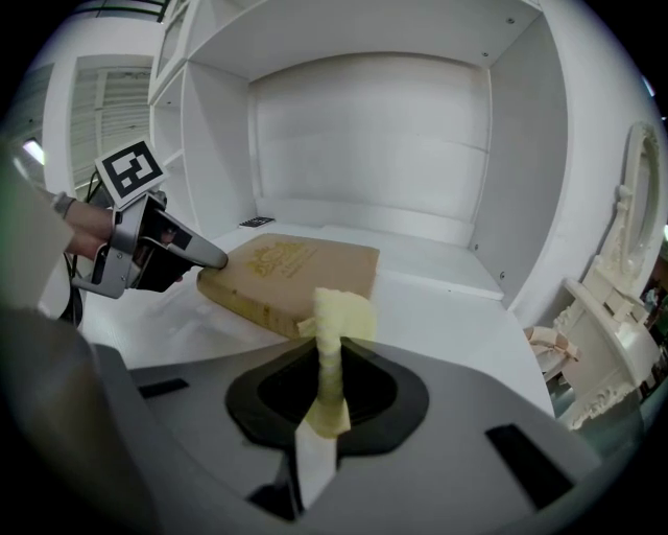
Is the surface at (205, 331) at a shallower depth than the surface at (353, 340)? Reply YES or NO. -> NO
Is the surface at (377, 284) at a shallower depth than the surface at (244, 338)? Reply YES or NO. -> NO
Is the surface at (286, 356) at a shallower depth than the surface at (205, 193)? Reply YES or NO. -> YES
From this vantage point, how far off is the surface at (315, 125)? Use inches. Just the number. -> 14.5
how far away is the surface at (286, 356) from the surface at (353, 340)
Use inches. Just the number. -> 1.7
